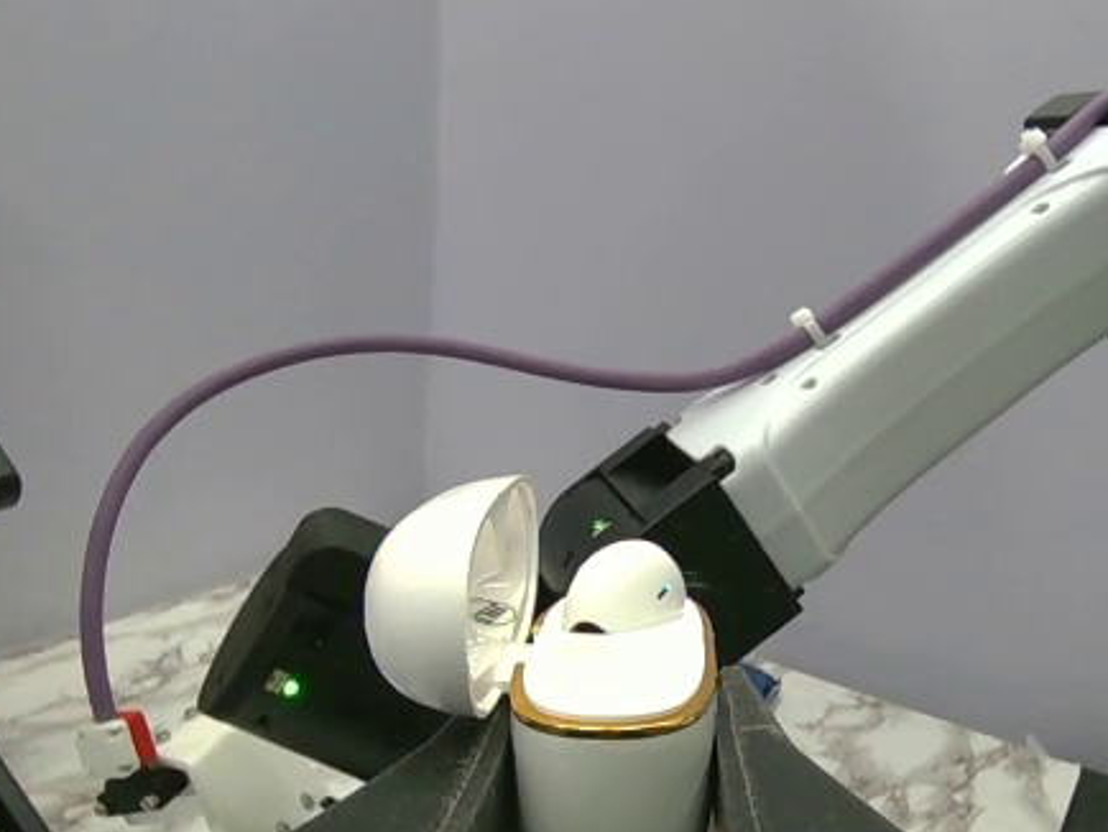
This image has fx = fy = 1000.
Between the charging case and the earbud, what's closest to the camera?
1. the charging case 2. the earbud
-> 1.
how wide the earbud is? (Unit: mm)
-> 15 millimetres.
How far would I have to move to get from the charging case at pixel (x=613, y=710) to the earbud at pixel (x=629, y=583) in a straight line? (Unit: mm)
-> 28 millimetres.
